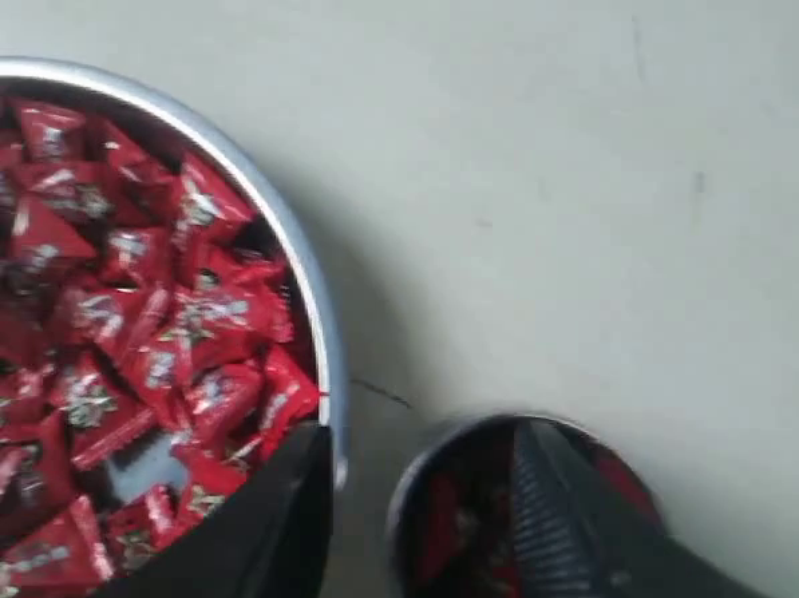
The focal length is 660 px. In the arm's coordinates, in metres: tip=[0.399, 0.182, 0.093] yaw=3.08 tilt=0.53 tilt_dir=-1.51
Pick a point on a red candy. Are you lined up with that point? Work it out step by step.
Red candy: pixel (105, 420)
Going straight down, the gripper lands at: (432, 454)
Gap right in the image: about -0.111 m
Gap up in the image: about 0.005 m
Image right, in the arm's axes = (cos(yaw), sin(yaw)) = (cos(3.08), sin(3.08)) = (-0.998, 0.062)
Image up, in the arm's axes = (-sin(yaw), cos(yaw)) = (-0.062, -0.998)
Move = gap right * image right + gap up * image up = -0.111 * (-0.998, 0.062) + 0.005 * (-0.062, -0.998) = (0.110, -0.012) m
Goal = tip + move = (0.399, 0.182) + (0.110, -0.012) = (0.509, 0.170) m
Distance to move = sqrt(0.110^2 + (-0.012)^2) = 0.111 m
Lined up (within 0.02 m)? 0.111 >= 0.02, so no
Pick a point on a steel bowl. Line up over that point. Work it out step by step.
Steel bowl: pixel (167, 127)
Going straight down, the gripper lands at: (432, 454)
Gap right in the image: about -0.091 m
Gap up in the image: about 0.102 m
Image right, in the arm's axes = (cos(yaw), sin(yaw)) = (cos(3.08), sin(3.08)) = (-0.998, 0.062)
Image up, in the arm's axes = (-sin(yaw), cos(yaw)) = (-0.062, -0.998)
Move = gap right * image right + gap up * image up = -0.091 * (-0.998, 0.062) + 0.102 * (-0.062, -0.998) = (0.084, -0.107) m
Goal = tip + move = (0.399, 0.182) + (0.084, -0.107) = (0.483, 0.075) m
Distance to move = sqrt(0.084^2 + (-0.107)^2) = 0.136 m
Lined up to begin with (within 0.02 m)? 0.136 >= 0.02, so no
